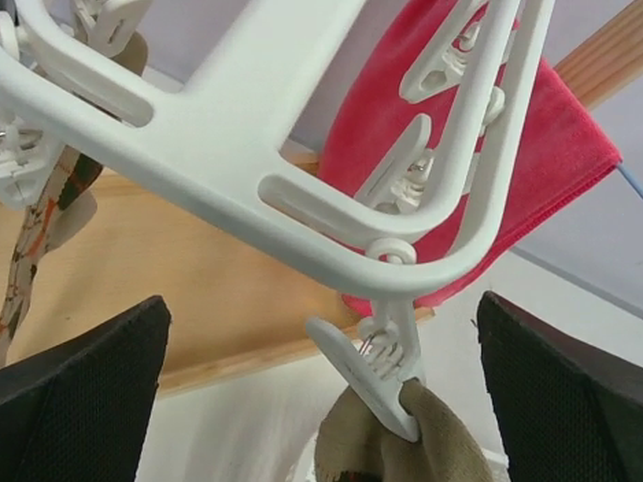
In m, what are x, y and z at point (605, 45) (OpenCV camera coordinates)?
(0.222, -0.153, 0.414)

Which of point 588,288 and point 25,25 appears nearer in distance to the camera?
point 25,25

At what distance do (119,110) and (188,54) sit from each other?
60.5 cm

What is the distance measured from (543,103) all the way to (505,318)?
0.32m

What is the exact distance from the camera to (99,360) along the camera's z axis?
0.10 meters

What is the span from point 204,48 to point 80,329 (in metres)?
0.36

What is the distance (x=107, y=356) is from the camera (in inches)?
4.26

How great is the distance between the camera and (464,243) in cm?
11.5

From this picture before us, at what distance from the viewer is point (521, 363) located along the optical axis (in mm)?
113

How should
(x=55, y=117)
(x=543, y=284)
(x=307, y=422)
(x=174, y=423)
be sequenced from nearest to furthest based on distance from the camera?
(x=55, y=117)
(x=174, y=423)
(x=307, y=422)
(x=543, y=284)

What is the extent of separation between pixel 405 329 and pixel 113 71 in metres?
0.09

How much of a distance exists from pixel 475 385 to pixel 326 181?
0.34 meters

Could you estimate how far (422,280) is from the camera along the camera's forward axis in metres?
0.11

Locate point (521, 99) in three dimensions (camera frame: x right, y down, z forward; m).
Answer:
(0.053, -0.037, 0.140)

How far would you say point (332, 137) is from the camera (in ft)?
2.02

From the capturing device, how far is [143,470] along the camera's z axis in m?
0.48

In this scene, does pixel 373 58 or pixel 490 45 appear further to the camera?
pixel 373 58

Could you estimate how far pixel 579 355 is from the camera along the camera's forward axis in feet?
0.32

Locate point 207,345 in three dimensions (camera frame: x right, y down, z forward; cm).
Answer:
(-11.8, 10.8, 55.7)

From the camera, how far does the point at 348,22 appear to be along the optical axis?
14.4 centimetres

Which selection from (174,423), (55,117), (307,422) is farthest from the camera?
(307,422)

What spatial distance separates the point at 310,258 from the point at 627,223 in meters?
0.83
